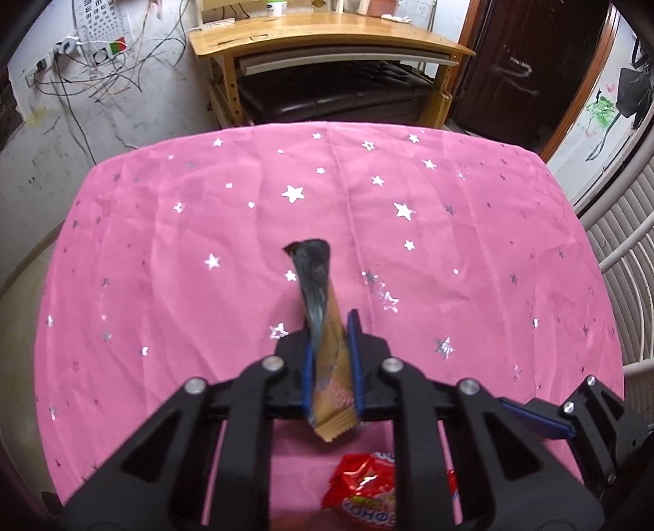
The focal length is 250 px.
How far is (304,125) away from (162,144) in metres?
0.14

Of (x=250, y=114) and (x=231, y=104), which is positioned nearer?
(x=231, y=104)

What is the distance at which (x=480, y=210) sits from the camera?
7.01 inches

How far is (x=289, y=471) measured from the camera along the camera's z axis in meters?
0.09

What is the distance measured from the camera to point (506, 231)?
171mm

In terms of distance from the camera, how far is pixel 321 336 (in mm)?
91

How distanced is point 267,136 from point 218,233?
0.10 meters

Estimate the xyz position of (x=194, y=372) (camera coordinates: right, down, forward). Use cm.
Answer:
(-7.2, 6.0, 10.9)

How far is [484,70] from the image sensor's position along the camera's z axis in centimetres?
114.3

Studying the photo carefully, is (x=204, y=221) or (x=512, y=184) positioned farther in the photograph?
(x=512, y=184)

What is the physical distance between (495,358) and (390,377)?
100 millimetres

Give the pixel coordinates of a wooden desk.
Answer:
(327, 36)

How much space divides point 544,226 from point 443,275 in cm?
15.1

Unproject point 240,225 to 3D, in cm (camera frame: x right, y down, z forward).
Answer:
(-5.8, -2.1, 15.4)

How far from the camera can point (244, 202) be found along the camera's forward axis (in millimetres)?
162

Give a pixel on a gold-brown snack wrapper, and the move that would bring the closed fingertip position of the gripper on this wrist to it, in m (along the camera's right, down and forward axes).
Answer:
[327,326], offset (-0.001, -0.009, -0.037)

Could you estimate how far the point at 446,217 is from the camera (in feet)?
0.56

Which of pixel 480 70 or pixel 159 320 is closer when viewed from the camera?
pixel 159 320

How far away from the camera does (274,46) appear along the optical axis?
1.606ft

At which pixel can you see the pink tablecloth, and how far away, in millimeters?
(204, 228), 151 millimeters
